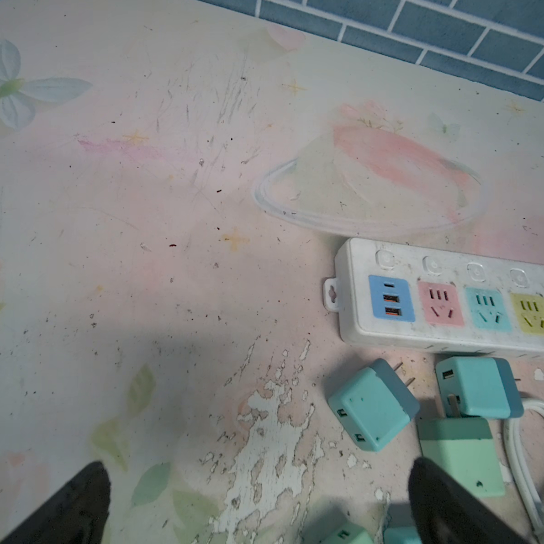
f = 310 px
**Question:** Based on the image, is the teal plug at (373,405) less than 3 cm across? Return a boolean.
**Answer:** False

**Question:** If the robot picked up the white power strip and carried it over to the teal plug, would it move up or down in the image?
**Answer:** Down

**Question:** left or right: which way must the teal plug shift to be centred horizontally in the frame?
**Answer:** Left

